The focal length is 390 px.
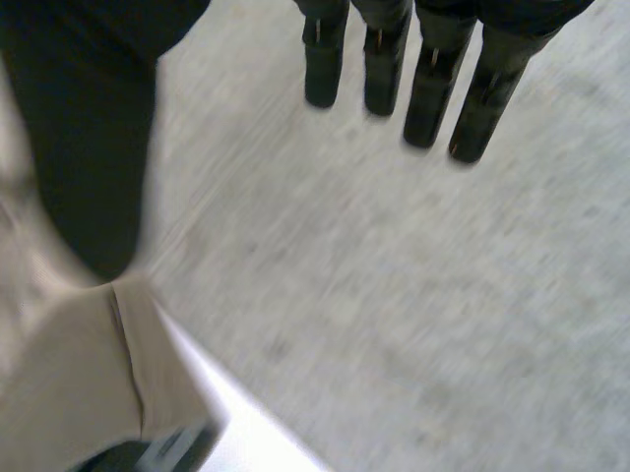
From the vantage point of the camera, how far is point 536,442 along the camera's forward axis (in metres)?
0.438

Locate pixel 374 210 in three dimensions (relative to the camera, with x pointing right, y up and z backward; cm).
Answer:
(8.1, 2.8, -49.8)

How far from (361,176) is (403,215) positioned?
74 mm

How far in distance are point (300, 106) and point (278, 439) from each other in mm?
427

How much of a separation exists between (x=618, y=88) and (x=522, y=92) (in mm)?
106

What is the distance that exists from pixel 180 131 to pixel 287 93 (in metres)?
0.165

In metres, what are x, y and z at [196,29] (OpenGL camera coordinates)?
(-0.171, 0.302, -0.571)

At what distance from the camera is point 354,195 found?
0.504 meters

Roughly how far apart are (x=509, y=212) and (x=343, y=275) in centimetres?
21.7

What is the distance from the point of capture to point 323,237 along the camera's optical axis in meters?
0.507

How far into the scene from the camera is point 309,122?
20.68 inches

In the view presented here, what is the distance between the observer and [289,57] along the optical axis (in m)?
0.540

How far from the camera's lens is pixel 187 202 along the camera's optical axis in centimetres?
54.7

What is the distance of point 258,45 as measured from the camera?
55.0 centimetres

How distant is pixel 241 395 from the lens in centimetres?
49.3

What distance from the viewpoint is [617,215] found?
1.458 ft

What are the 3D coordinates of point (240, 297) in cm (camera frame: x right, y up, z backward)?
(-9.5, -8.7, -51.9)

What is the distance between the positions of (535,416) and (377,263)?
25.1 centimetres
